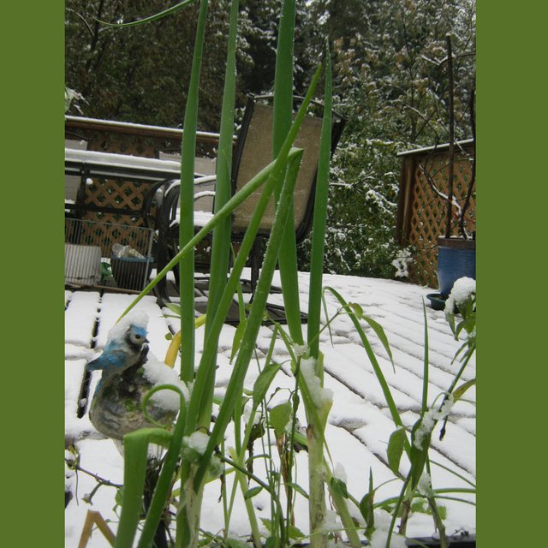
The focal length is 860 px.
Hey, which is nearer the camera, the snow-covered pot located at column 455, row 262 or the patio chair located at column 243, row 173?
patio chair
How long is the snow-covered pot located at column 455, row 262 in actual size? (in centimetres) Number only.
32.5
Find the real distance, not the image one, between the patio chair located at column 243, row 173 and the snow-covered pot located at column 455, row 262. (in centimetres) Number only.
133.7
